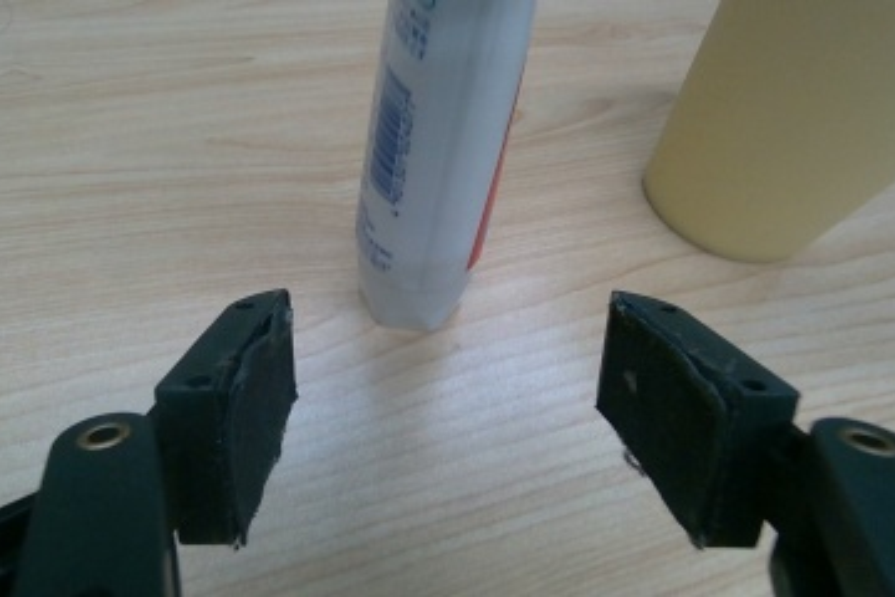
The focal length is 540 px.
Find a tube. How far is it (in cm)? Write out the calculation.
Position in the image: (441, 160)
Opposite edges: (369, 148), (499, 170)
Apparent size = √((499 − 369)² + (170 − 148)²) = 132 px
Physical size ≈ 3.2 cm
Depth = focal length × physical size ÷ apparent size = 540 × 3.2 ÷ 132 = 13.1 cm
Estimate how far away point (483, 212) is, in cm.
14.2
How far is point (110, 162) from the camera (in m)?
0.210
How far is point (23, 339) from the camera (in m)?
0.165
